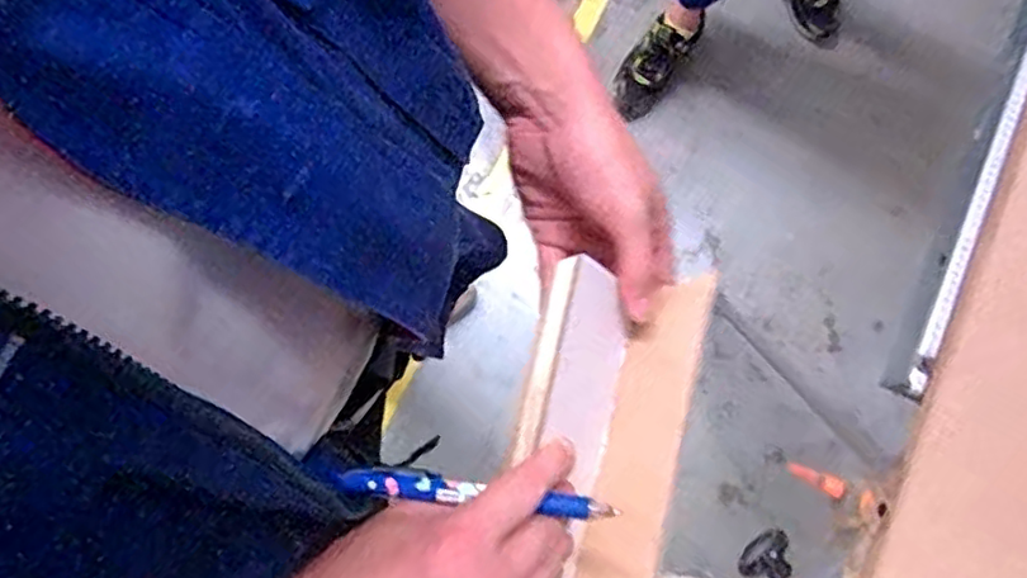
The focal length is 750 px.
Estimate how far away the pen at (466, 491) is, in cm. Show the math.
Edge pixels: (335, 475), (617, 510)
Actual size across the view ≈ 13.6 cm
Size in pixels = √((617 - 335)² + (510 - 475)²) = 284 px
Depth = focal length × actual size / size in pixels = 750 × 13.6 / 284 = 35.9 cm
